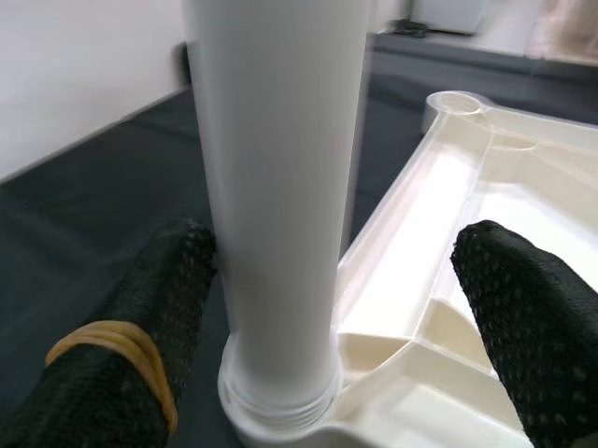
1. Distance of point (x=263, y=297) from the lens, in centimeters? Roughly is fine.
10 cm, roughly.
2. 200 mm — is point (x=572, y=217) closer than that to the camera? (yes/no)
no
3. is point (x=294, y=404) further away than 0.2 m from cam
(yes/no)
no
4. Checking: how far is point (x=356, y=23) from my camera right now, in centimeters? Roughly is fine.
Maybe 7 cm.
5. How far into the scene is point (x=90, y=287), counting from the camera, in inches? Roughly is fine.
Depth: 10 in.
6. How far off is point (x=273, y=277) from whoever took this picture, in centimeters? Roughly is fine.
Around 9 cm.
